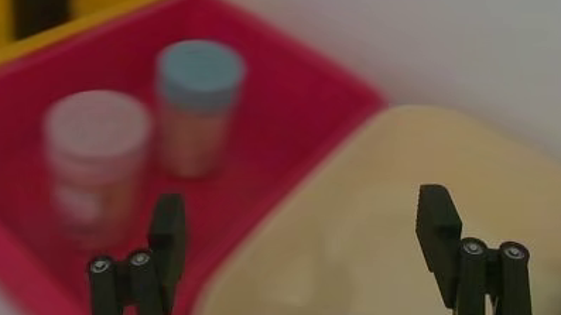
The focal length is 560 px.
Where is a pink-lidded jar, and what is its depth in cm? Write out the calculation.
Location: (95, 129)
Endpoints: (50, 169), (142, 169)
Apparent size = 142 - 50 = 92 px
Physical size ≈ 4.5 cm
Distance from the camera = focal length * physical size / apparent size = 560 * 4.5 / 92 = 27.4 cm
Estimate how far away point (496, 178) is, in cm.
37.3
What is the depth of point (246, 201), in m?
0.371
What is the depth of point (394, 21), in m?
0.430
